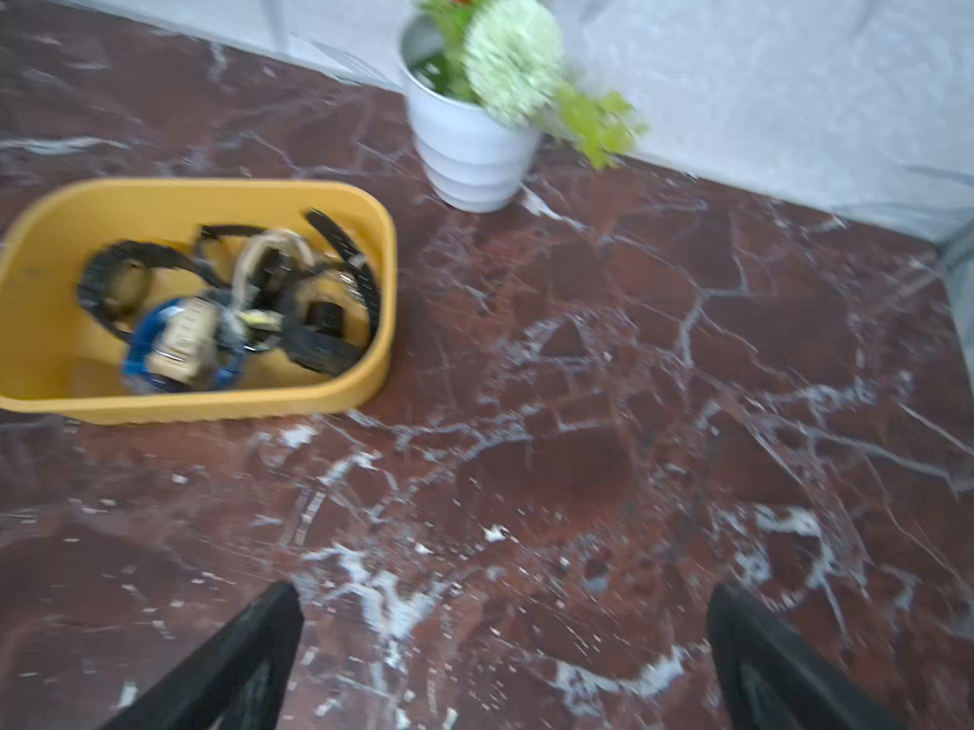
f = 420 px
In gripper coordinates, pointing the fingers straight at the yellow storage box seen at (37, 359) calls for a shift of 311 mm left and 33 mm down.
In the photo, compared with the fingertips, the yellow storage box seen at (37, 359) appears higher.
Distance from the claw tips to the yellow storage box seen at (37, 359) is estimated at 363 mm.
